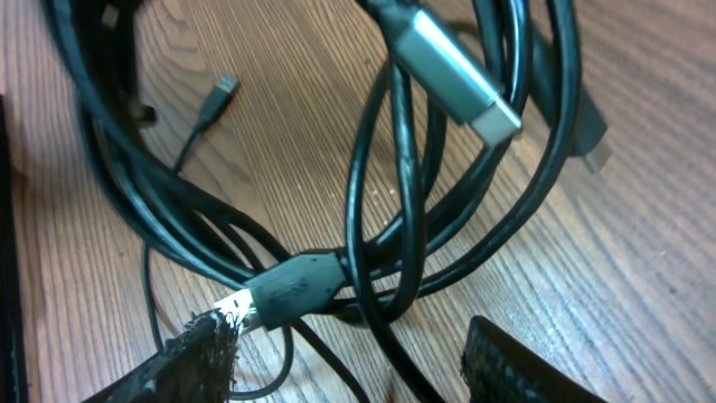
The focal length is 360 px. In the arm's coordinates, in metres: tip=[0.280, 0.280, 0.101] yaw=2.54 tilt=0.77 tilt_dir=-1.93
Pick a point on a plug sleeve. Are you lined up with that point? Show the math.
Plug sleeve: pixel (298, 284)
Spot straight below the gripper: (402, 325)
Offset right in the image: about -0.014 m
Offset up in the image: about 0.012 m
Image right, in the arm's axes = (cos(yaw), sin(yaw)) = (cos(2.54), sin(2.54)) = (-0.824, 0.566)
Image up, in the arm's axes = (-sin(yaw), cos(yaw)) = (-0.566, -0.824)
Move = offset right * image right + offset up * image up = -0.014 * (-0.824, 0.566) + 0.012 * (-0.566, -0.824) = (0.005, -0.018) m
Target = tip + move = (0.280, 0.280) + (0.005, -0.018) = (0.285, 0.262) m
Length of the move = sqrt(0.005^2 + (-0.018)^2) = 0.019 m
Lined up (within 0.02 m)? 0.019 < 0.02, so yes
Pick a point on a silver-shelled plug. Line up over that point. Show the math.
Silver-shelled plug: pixel (459, 77)
Spot straight below the gripper: (402, 325)
Offset right in the image: about 0.029 m
Offset up in the image: about 0.046 m
Image right, in the arm's axes = (cos(yaw), sin(yaw)) = (cos(2.54), sin(2.54)) = (-0.824, 0.566)
Image up, in the arm's axes = (-sin(yaw), cos(yaw)) = (-0.566, -0.824)
Move = offset right * image right + offset up * image up = 0.029 * (-0.824, 0.566) + 0.046 * (-0.566, -0.824) = (-0.050, -0.021) m
Target = tip + move = (0.280, 0.280) + (-0.050, -0.021) = (0.230, 0.259) m
Length of the move = sqrt((-0.050)^2 + (-0.021)^2) = 0.054 m
Lined up to begin with (within 0.02 m)? 0.054 >= 0.02, so no
